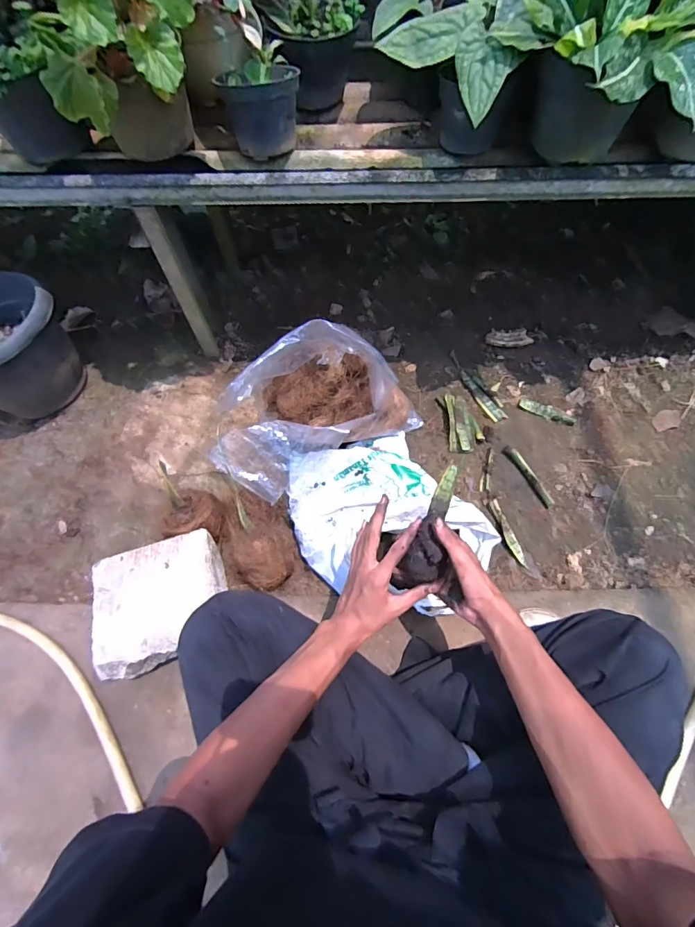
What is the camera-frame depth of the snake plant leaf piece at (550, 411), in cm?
94.5
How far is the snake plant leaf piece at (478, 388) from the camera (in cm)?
99.1
